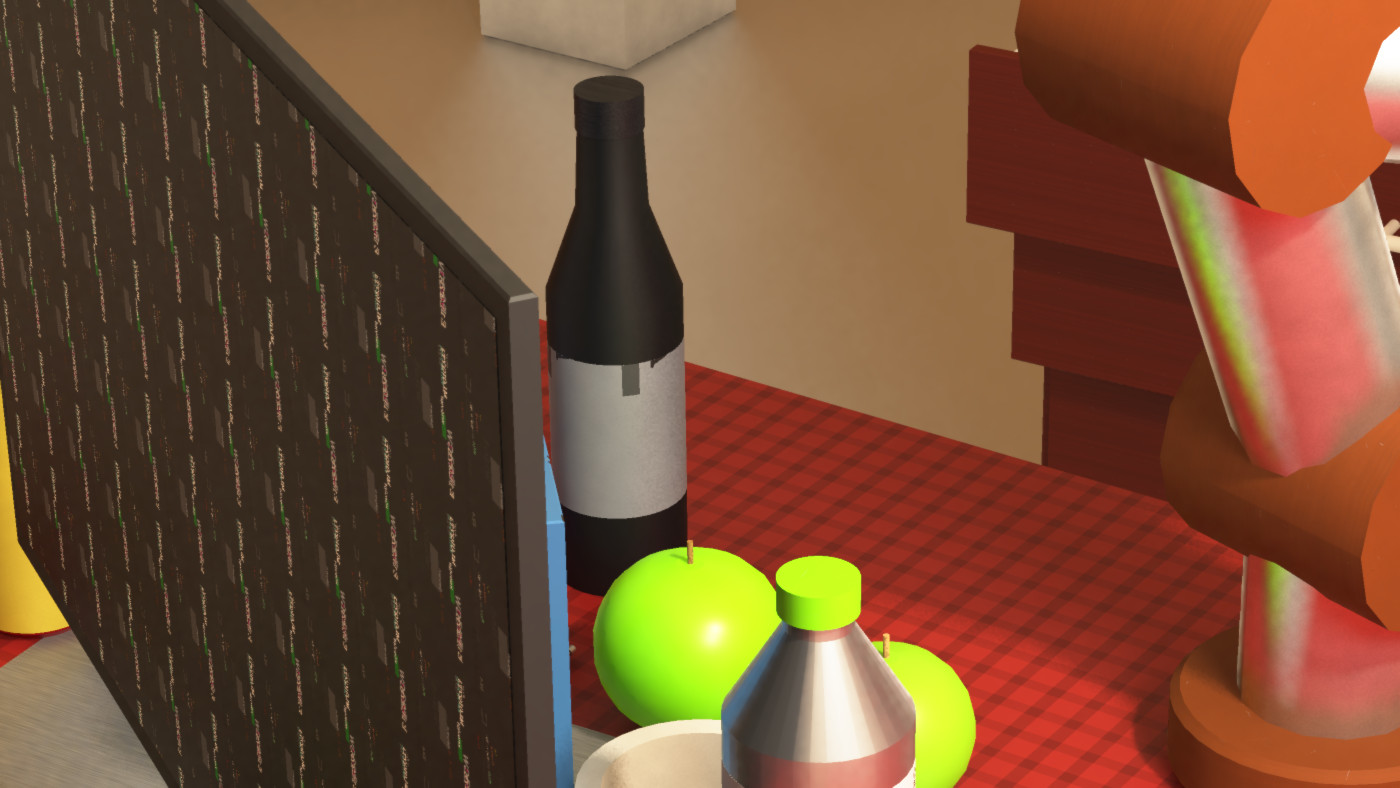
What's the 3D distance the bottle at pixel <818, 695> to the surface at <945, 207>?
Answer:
about 3.04 m
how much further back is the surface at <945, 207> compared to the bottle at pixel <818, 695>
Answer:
about 3.01 m
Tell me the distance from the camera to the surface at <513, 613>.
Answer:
about 1.01 m
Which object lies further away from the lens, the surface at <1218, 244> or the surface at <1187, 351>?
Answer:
the surface at <1187, 351>
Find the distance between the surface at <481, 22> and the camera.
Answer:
about 4.84 m
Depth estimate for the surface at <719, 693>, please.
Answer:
about 1.55 m
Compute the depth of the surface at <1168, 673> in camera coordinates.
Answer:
about 1.64 m
